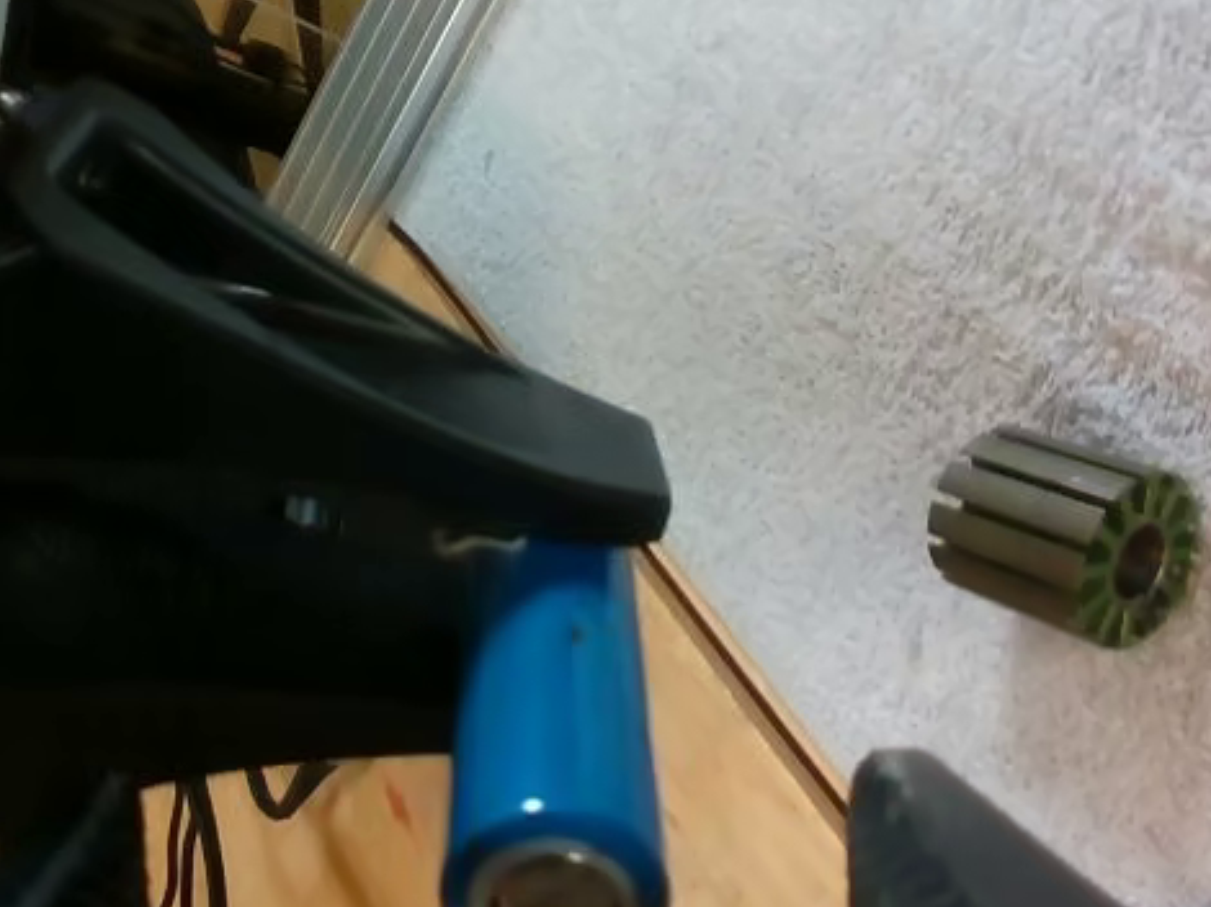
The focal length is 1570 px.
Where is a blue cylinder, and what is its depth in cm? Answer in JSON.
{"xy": [552, 872], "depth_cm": 12.3}
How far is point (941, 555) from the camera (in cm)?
35.9
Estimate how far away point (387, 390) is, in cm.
15.0
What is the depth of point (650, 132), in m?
0.529
